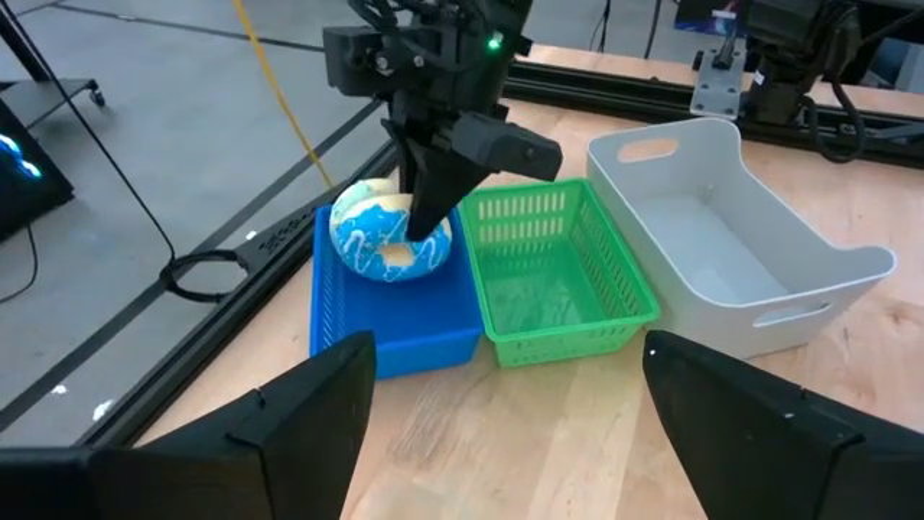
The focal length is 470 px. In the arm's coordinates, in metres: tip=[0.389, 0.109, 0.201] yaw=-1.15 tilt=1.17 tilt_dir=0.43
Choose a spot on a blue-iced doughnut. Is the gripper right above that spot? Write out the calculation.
Blue-iced doughnut: pixel (370, 214)
Where the gripper would land: below the picture
Offset right in the picture ≈ -0.082 m
Offset up in the picture ≈ 0.200 m
Picture right, in the arm's axes = (cos(yaw), sin(yaw)) = (cos(-1.15), sin(-1.15)) = (0.408, -0.913)
Picture up, in the arm's axes = (-sin(yaw), cos(yaw)) = (0.913, 0.408)
Move = offset right × picture right + offset up × picture up = -0.082 × (0.408, -0.913) + 0.200 × (0.913, 0.408) = (0.149, 0.156) m
New position = tip + move = (0.389, 0.109) + (0.149, 0.156) = (0.538, 0.265) m
Length of the move = √(0.149² + 0.156²) = 0.216 m
Lined up (within 0.02 m)? 0.216 ≥ 0.02, so no
